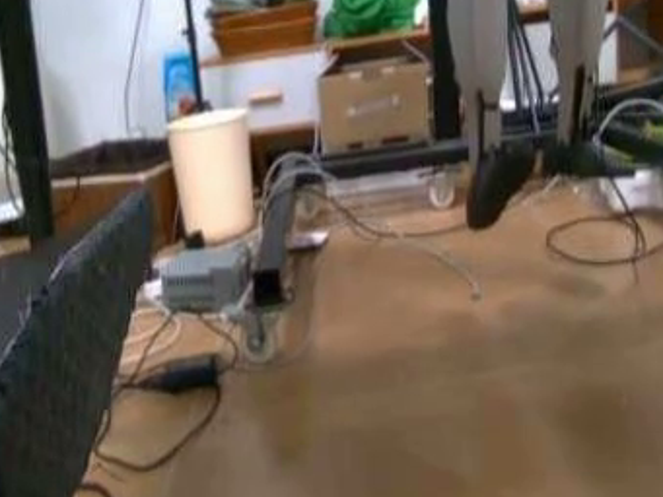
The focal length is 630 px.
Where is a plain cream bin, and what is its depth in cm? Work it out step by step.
Pixel: (210, 144)
Opposite edges: (177, 183), (248, 171)
Size in pixels = √((248 - 177)² + (183 - 171)²) = 72 px
True size ≈ 20.4 cm
Depth = focal length × true size / size in pixels = 630 × 20.4 / 72 = 178.5 cm
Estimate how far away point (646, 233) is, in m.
1.488
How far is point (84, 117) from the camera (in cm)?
258.0
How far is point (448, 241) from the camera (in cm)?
162.4
